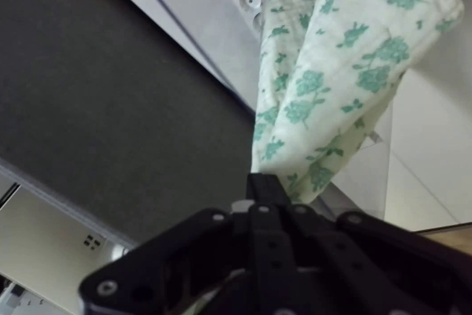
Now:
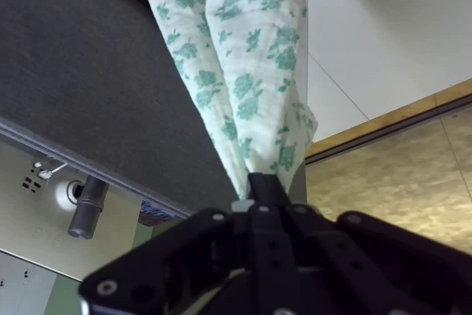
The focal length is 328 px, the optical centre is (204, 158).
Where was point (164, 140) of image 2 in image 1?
hidden
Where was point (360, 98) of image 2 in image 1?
[450, 201]
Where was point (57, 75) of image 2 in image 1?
[127, 161]
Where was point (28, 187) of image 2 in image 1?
[89, 245]
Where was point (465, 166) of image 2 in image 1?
out of view
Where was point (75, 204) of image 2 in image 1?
hidden
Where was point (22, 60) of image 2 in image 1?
[99, 146]
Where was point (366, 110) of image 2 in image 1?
[457, 213]
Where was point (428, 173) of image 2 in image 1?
out of view
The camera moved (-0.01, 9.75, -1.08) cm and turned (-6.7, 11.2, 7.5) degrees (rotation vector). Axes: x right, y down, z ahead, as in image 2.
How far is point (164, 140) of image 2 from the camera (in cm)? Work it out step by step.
In image 1: hidden, so can't triangulate
Depth ≈ 63.1 cm
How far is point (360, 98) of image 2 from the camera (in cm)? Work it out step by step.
In image 1: (450, 201)
Lens distortion: small
Without the rotation = (450, 201) rotated by (6.7, -11.2, -7.5) degrees = (362, 135)
Parallax in y = 135 - 98 = 37 px
Pixels from centre = 135 - 158 = -23 px
Depth = (focal length * move down - pixels from centre * move ahead) / parallax = (328 * 9.75 - (-23) * (-1.08)) / 37 = (3198 - 24.84) / 37 = 3173.16 / 37 = 85.8 cm
